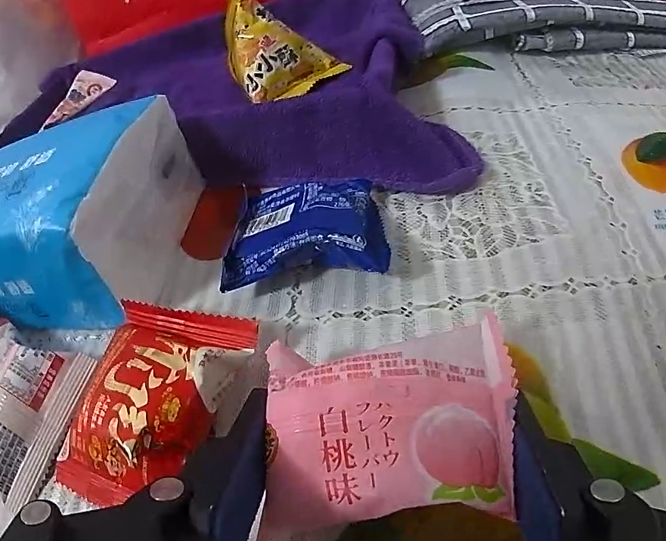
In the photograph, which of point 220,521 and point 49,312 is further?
point 49,312

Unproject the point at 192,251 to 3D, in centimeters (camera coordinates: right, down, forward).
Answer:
(-6.2, -0.8, 19.8)

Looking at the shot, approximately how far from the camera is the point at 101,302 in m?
0.163

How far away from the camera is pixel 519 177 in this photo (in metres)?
0.182

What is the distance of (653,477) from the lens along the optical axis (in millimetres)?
93

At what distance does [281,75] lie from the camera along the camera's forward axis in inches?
10.24

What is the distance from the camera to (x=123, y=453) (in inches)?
4.55

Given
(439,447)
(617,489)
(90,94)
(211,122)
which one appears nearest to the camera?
(617,489)

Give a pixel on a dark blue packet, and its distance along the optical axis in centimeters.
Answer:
(301, 236), 15.7 centimeters

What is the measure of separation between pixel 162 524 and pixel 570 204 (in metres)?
0.172

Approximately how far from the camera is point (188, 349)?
0.448ft

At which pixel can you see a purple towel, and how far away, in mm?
(301,115), 192 mm

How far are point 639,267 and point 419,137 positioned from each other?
100 mm

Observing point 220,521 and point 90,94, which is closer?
point 220,521

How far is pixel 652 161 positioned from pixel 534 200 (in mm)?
68

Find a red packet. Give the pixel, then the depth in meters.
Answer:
(134, 410), 0.121 meters

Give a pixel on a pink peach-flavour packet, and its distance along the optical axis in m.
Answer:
[385, 439], 0.099 m

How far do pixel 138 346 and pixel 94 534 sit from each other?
7.5 centimetres

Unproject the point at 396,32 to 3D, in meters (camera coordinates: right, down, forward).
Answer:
(0.031, -0.128, 0.225)

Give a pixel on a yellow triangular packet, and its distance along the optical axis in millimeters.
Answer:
(272, 58), 257 millimeters

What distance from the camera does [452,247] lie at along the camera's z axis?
0.166 m

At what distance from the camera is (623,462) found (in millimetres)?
99
